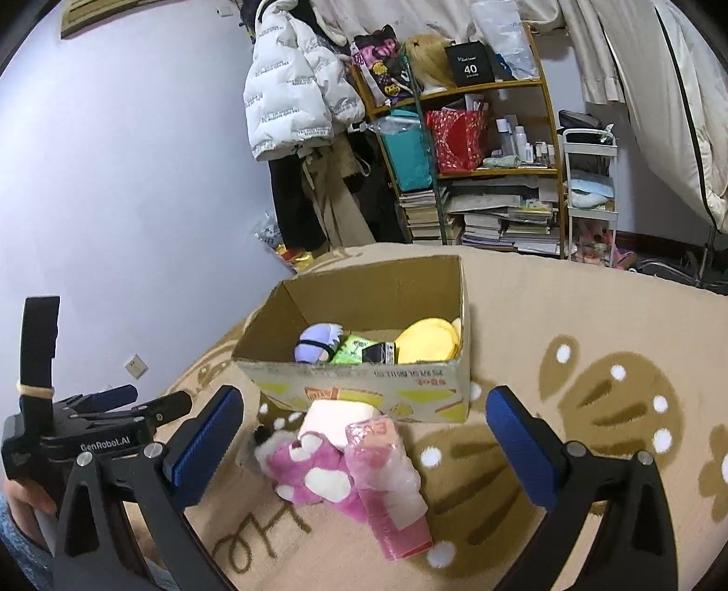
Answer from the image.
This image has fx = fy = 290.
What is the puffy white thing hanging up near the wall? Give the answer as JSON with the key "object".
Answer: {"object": "jacket"}
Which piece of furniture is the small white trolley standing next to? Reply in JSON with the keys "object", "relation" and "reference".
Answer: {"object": "white trolley", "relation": "next to", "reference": "shelf"}
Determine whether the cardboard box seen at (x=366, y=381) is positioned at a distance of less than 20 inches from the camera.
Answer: Yep.
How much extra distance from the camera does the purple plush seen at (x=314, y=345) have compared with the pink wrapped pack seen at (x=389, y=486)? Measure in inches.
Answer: 6 inches.
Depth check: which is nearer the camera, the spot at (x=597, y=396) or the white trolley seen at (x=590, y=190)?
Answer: The spot at (x=597, y=396).
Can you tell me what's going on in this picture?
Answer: A hand-held gripper points at an open cardboard box and some soft items on a beige and brown patterned blanket, with a cluttered shelf and hanging clothes behind.
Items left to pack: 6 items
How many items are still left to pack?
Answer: There are 6 items left to pack.
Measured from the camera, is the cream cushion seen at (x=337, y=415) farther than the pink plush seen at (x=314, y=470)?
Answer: Yep.
